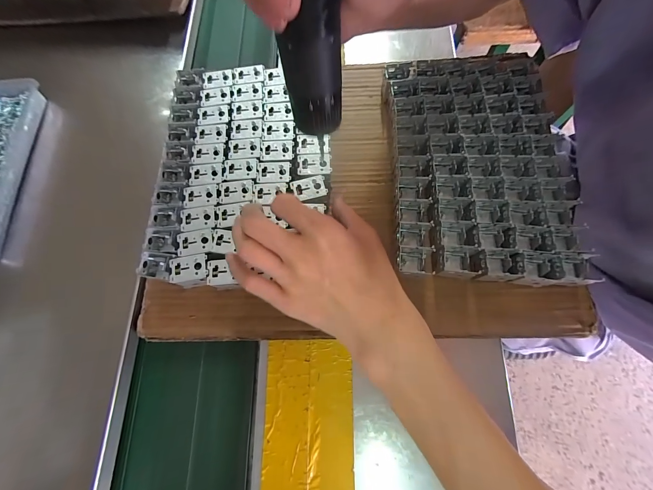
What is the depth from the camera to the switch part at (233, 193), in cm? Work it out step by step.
Edge pixels: (218, 194), (253, 190)
Physical span across the line of sight ≈ 3.3 cm
Span in the image = √((253 - 218)² + (194 - 190)²) = 35 px
Focal length ≈ 280 px
Depth = focal length · physical span / span in the image = 280 · 3.3 / 35 = 26.4 cm
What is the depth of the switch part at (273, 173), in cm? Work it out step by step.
Edge pixels: (257, 173), (290, 172)
Physical span across the line of sight ≈ 3.2 cm
Span in the image = √((290 - 257)² + (173 - 172)²) = 33 px
Depth = focal length · physical span / span in the image = 280 · 3.2 / 33 = 27.2 cm
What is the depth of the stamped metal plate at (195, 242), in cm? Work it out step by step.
Edge pixels: (178, 245), (213, 239)
Physical span across the line of sight ≈ 3.2 cm
Span in the image = √((213 - 178)² + (245 - 239)²) = 36 px
Depth = focal length · physical span / span in the image = 280 · 3.2 / 36 = 24.9 cm
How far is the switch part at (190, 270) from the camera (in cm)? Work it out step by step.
Edge pixels: (170, 271), (207, 271)
Physical span across the line of sight ≈ 3.4 cm
Span in the image = 207 - 170 = 37 px
Depth = focal length · physical span / span in the image = 280 · 3.4 / 37 = 25.7 cm
